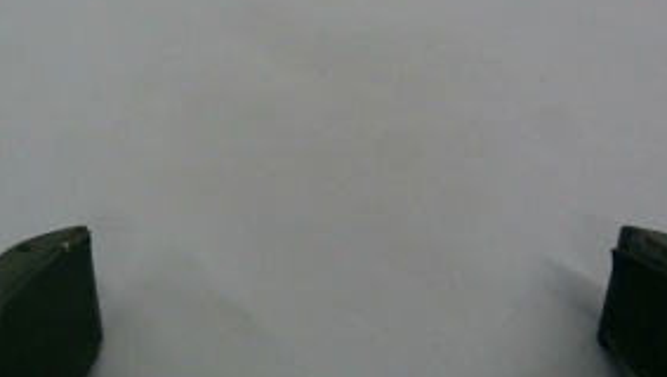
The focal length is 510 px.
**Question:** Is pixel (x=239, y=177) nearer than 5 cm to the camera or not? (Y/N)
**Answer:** N.

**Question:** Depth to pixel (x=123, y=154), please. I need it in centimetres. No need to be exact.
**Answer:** 11 cm.

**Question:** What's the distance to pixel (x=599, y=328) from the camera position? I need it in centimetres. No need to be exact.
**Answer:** 9 cm.

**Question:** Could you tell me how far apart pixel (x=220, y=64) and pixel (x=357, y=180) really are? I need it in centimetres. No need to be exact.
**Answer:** 5 cm.

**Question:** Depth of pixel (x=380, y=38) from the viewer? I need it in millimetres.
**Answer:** 131 mm.

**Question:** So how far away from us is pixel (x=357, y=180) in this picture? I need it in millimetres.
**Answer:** 111 mm.

